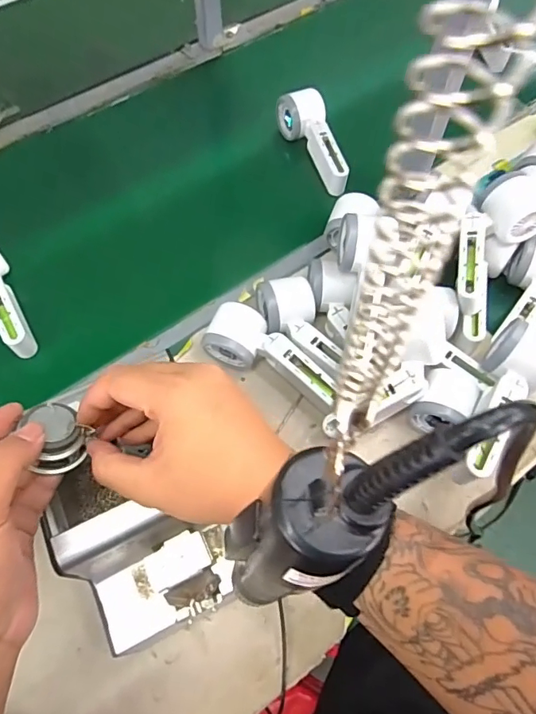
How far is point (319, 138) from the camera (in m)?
0.652
